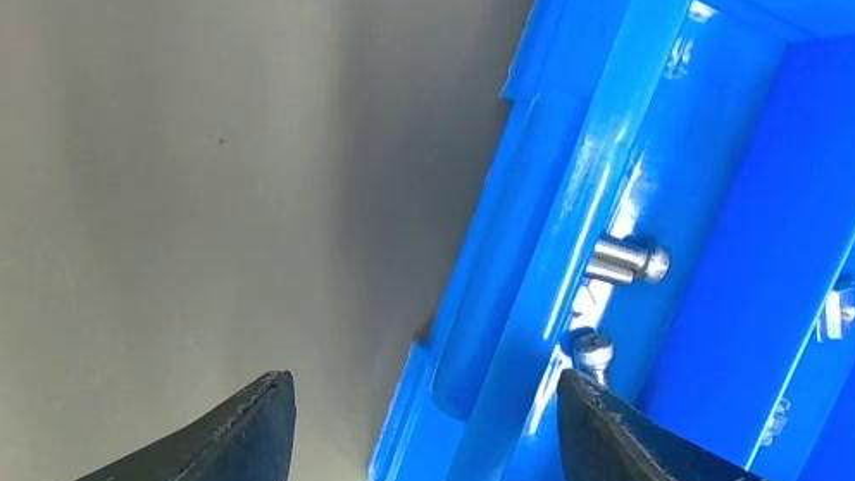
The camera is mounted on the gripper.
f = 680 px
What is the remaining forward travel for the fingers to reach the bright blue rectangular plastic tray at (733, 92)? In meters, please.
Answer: Around 0.108 m
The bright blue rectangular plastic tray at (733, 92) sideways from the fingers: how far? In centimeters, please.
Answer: 9.8 cm right
